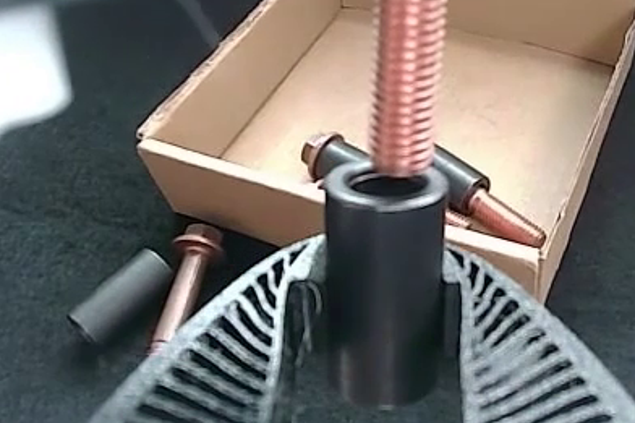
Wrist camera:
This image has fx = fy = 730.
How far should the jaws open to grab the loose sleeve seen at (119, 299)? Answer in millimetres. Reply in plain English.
Width-wise, the loose sleeve seen at (119, 299) comes in at 17 millimetres.

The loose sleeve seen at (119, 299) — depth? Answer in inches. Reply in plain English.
The estimated depth of the loose sleeve seen at (119, 299) from the camera is 10.5 inches.

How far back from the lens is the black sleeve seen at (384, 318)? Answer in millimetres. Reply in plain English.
Looking through the camera, the black sleeve seen at (384, 318) is about 115 millimetres away.

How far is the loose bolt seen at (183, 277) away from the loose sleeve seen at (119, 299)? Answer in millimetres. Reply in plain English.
From the loose bolt seen at (183, 277) to the loose sleeve seen at (119, 299) it is 23 millimetres.

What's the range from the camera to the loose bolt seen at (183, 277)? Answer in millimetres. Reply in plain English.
From the viewpoint of this photo, the loose bolt seen at (183, 277) is 274 millimetres away.

